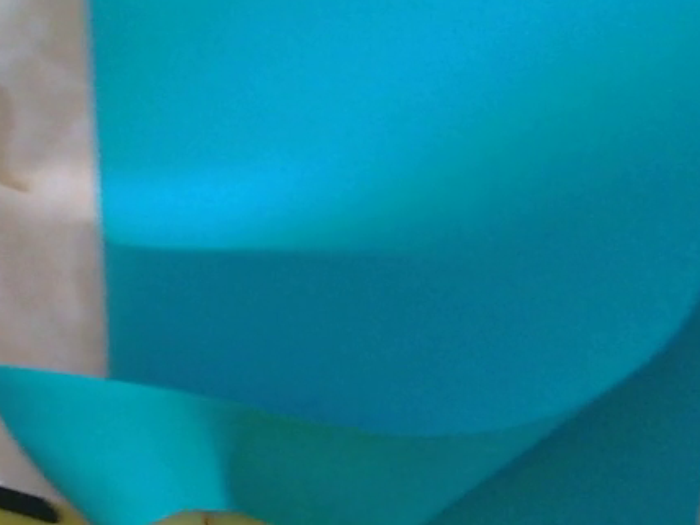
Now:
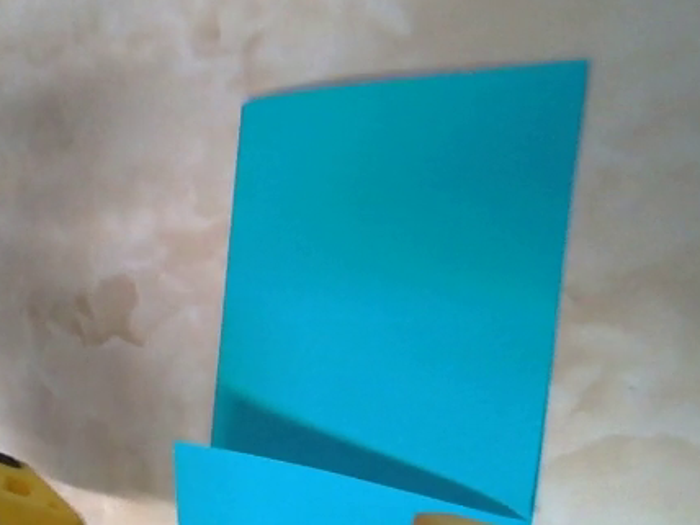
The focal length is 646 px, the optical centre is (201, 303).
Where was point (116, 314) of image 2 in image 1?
out of view
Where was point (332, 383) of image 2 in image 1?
[331, 218]
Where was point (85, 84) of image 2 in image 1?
out of view
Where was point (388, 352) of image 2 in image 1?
[447, 139]
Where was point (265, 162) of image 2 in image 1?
out of view
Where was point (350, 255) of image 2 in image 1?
out of view
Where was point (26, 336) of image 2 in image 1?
out of view
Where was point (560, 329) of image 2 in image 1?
out of view
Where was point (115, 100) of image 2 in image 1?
out of view
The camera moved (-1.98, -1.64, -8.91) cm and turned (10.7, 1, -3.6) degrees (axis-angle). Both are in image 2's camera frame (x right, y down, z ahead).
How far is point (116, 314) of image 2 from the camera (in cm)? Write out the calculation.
Same point in image 1: out of view, so can't triangulate
Estimated depth: about 25.0 cm
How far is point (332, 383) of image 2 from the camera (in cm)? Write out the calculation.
Same point in image 1: (331, 218)
Lens distortion: small
Corrected for the turn = (331, 218) rotated by (-10.7, -1, 3.6) degrees = (320, 347)
Parallax in y = 347 - 383 = -36 px
Pixels from centre = 347 - 303 = 44 px
Depth = (focal length * move down - pixels from centre * move ahead) / parallax = (646 * (-1.64) - 44 * (-8.91)) / (-36) = (-1059.44 - (-392.04)) / (-36) = -667.4 / (-36) = 18.5 cm
